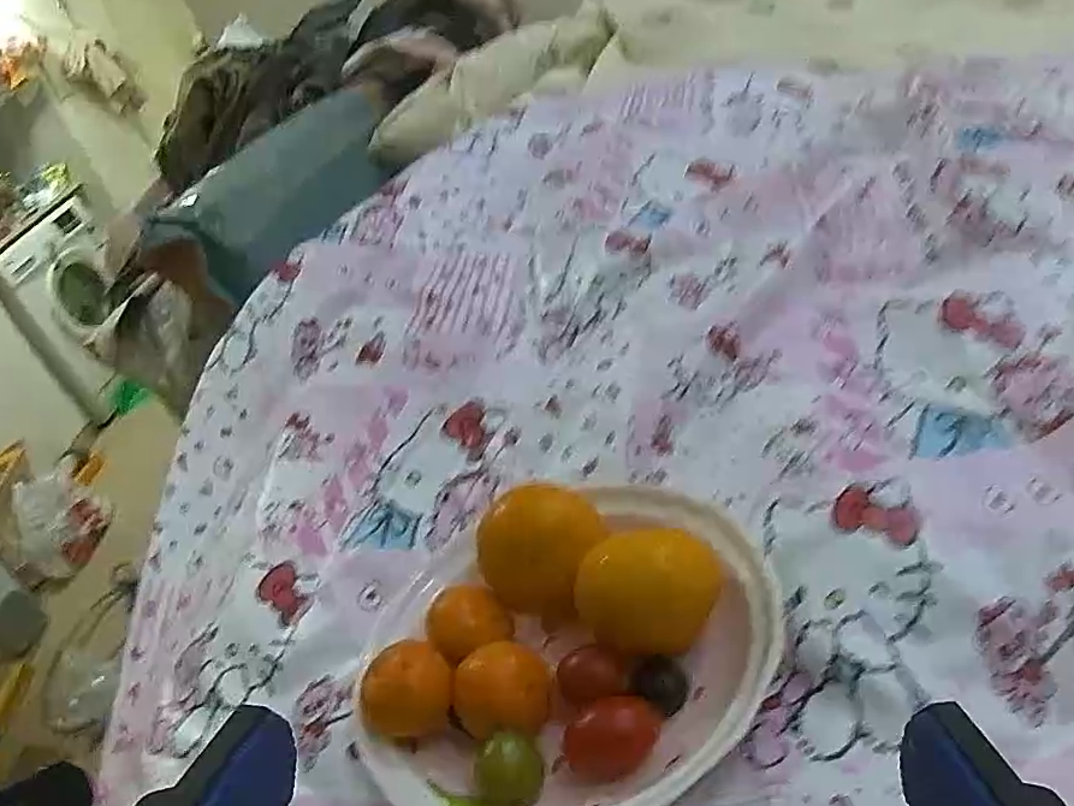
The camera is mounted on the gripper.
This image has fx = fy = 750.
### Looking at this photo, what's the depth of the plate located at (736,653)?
around 11.9 inches

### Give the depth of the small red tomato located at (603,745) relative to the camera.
around 10.9 inches

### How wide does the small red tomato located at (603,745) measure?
around 1.6 inches

